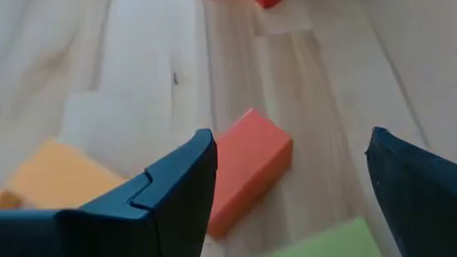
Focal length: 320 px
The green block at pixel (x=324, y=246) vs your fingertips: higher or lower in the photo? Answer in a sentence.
In the photo, the green block at pixel (x=324, y=246) appears lower than the fingertips.
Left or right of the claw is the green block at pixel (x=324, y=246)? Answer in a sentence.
From the hand's current position, the green block at pixel (x=324, y=246) is to the right.
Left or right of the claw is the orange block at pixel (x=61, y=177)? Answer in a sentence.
From the hand's current position, the orange block at pixel (x=61, y=177) is to the left.
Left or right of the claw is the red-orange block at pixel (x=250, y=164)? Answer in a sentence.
From the hand's current position, the red-orange block at pixel (x=250, y=164) is to the left.
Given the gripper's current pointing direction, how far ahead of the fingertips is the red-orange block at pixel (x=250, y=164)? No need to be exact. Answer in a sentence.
Moving straight along its axis, the tool tip reaches the level of the red-orange block at pixel (x=250, y=164) after 4 centimeters.
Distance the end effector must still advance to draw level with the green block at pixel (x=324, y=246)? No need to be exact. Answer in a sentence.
Along where the gripper points, the separation between its tips and the green block at pixel (x=324, y=246) is 2 centimeters.
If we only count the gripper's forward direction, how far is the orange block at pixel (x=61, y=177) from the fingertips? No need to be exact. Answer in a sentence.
The approach-axis offset between the TCP and the orange block at pixel (x=61, y=177) is 3 centimeters.
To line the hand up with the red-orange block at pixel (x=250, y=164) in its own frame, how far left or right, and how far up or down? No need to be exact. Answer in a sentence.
Move the gripper 2 centimeters to the left and 3 centimeters down.
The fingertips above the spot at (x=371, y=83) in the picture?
No.
